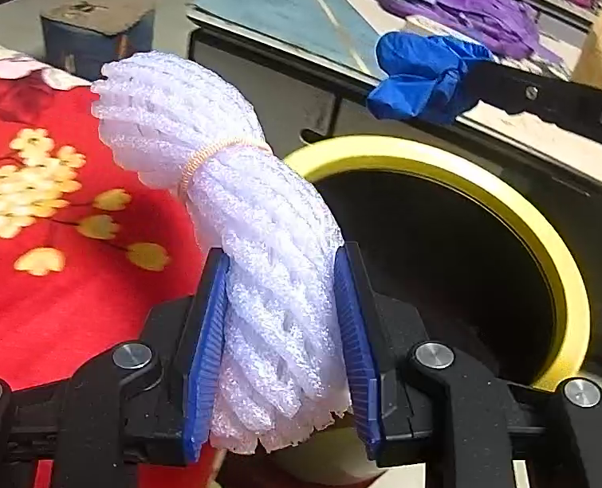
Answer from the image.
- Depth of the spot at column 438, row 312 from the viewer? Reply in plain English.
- About 51.5 cm from the camera.
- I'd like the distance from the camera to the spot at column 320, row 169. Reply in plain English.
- That's 39.0 cm.
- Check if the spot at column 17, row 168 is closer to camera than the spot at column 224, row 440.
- no
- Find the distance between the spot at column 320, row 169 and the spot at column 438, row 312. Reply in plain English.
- Close to 22.7 cm.
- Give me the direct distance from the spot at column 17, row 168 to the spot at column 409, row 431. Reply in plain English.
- ~24.8 cm
